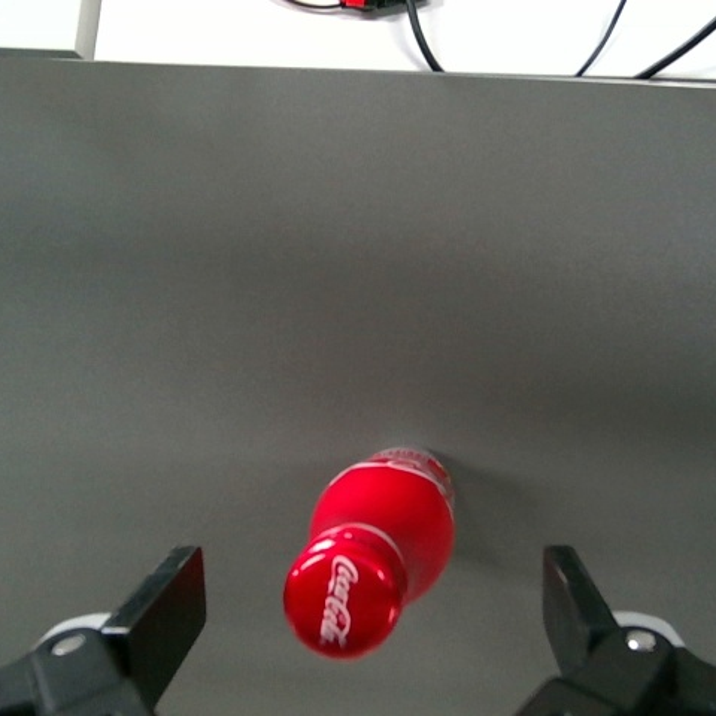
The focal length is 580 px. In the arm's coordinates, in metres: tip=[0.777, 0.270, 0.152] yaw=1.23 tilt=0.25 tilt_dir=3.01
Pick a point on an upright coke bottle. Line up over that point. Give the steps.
Upright coke bottle: at (369, 564)
Spot straight below the gripper: (367, 556)
Gap right in the image ≈ 0.002 m
Gap up in the image ≈ 0.001 m
Image right, in the arm's axes = (cos(yaw), sin(yaw)) = (cos(1.23), sin(1.23)) = (0.334, 0.942)
Image up, in the arm's axes = (-sin(yaw), cos(yaw)) = (-0.942, 0.334)
Move = gap right * image right + gap up * image up = 0.002 * (0.334, 0.942) + 0.001 * (-0.942, 0.334) = (0.000, 0.002) m
Goal = tip + move = (0.777, 0.270) + (0.000, 0.002) = (0.777, 0.272) m
Distance to move = sqrt(0.000^2 + 0.002^2) = 0.002 m
Lined up before moving (within 0.02 m)? 0.002 < 0.02, so yes
